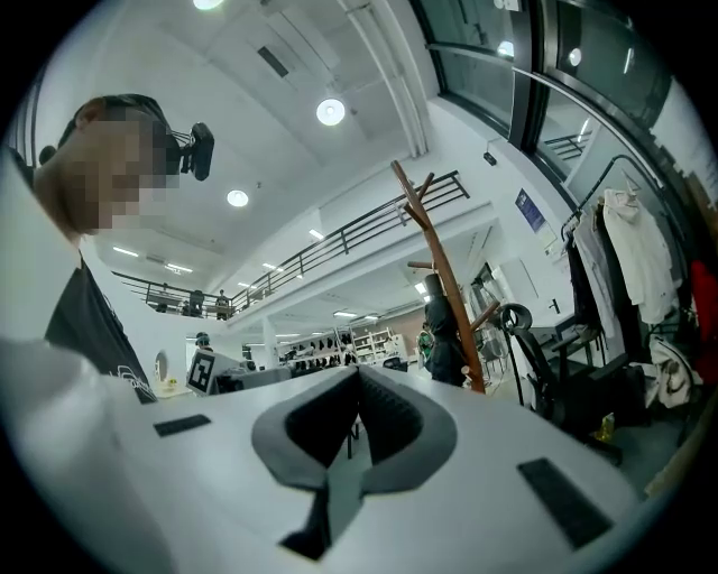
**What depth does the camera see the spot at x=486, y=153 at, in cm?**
144.8 cm

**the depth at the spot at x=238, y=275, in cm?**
619.7 cm

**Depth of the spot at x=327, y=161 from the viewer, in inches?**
150.7 in

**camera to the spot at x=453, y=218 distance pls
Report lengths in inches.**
92.2 in

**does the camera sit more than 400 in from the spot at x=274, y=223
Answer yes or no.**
no

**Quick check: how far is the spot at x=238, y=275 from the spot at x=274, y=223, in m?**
3.108 m

